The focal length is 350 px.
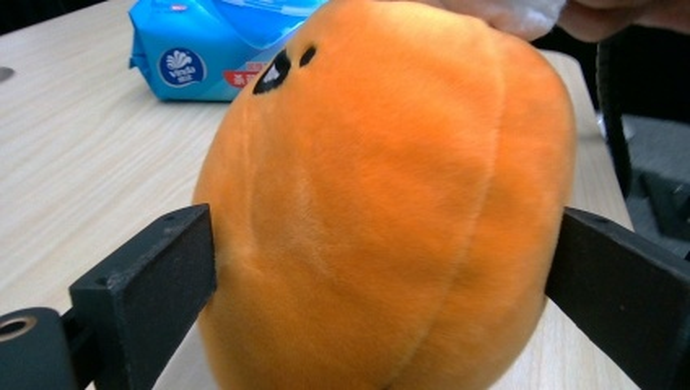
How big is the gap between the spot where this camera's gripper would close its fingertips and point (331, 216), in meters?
0.044

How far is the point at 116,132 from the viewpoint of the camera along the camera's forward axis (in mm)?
256

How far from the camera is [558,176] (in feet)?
0.239

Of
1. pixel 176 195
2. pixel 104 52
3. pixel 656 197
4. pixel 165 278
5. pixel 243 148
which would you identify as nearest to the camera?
pixel 165 278

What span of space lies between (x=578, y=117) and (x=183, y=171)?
0.298m

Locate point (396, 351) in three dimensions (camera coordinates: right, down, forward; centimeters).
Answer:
(1.0, 3.2, 7.1)

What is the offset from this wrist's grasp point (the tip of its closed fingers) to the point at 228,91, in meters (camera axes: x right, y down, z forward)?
(-0.100, -0.088, 0.159)

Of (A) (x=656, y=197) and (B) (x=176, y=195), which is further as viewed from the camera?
(A) (x=656, y=197)

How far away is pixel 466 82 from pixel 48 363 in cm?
7.9

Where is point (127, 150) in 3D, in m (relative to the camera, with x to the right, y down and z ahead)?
(-0.149, -0.031, 0.240)

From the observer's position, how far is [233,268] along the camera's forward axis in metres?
0.086

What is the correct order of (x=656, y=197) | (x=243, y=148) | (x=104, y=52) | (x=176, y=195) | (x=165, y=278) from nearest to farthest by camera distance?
(x=165, y=278), (x=243, y=148), (x=176, y=195), (x=104, y=52), (x=656, y=197)

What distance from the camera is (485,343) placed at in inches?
2.90

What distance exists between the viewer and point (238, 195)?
88mm

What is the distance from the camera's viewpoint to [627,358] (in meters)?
0.069

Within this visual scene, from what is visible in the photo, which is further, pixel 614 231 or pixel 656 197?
pixel 656 197

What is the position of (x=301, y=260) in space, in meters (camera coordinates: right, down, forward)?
(-0.009, 0.014, 0.075)

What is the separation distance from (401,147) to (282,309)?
0.044m

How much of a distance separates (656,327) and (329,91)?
2.96 inches

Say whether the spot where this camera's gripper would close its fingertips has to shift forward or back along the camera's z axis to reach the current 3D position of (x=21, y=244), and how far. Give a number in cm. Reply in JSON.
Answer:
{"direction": "forward", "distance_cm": 6.8}

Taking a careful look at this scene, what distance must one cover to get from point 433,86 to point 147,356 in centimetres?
7.1

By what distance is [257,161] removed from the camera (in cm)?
8.4

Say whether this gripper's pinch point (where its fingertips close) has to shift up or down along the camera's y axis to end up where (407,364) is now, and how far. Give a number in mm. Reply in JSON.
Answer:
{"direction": "down", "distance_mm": 27}

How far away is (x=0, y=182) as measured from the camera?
216 mm

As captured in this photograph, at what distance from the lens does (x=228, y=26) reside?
0.813 ft

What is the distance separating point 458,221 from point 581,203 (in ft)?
0.606

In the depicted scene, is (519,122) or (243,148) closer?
(519,122)
